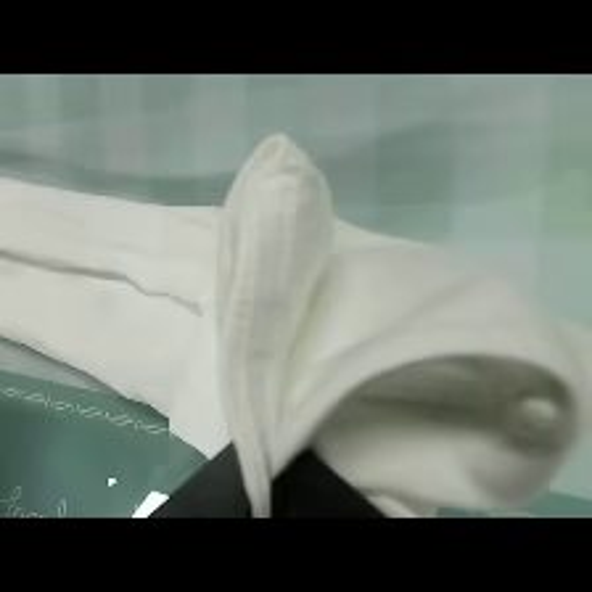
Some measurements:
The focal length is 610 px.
How far is point (162, 196) from point (347, 130)?
A: 28.3 cm
B: 13.2 cm
B
Is the distance from the camera to point (199, 178) greater than the distance to point (347, 130)?
A: Yes
B: No
A
Along the viewing direction, how far away is point (252, 101)?
A: 33.3 cm
B: 16.3 cm
A
